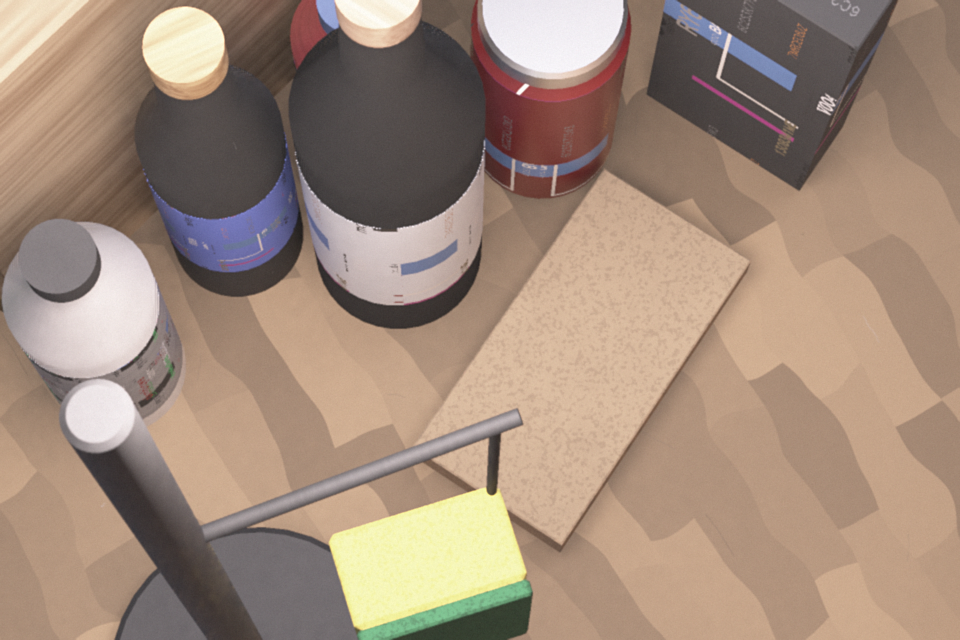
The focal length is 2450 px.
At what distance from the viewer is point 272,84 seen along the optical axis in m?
1.13

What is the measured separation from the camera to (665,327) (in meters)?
1.09

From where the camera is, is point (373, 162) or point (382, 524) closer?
point (382, 524)

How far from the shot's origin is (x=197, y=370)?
1.11 m

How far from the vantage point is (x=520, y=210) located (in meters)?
1.13

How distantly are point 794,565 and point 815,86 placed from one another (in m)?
0.22

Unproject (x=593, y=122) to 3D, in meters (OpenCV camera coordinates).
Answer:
(0.048, -0.084, 1.044)

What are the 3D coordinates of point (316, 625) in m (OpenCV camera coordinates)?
(-0.071, 0.132, 1.063)

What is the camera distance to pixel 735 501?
3.586 feet

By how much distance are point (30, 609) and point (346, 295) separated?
0.20 m

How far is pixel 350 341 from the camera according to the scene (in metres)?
1.11

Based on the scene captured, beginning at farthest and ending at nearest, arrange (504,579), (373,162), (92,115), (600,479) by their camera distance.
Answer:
(600,479) → (92,115) → (373,162) → (504,579)

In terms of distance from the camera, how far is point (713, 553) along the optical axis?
108.7 centimetres

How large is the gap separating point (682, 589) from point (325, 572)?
15.7 cm

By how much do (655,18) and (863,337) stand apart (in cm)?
18.0

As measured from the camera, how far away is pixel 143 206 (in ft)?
3.64

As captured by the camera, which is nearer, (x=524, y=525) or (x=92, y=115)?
(x=92, y=115)

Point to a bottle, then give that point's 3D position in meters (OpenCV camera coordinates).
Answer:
(216, 159), at (-0.103, -0.063, 0.963)
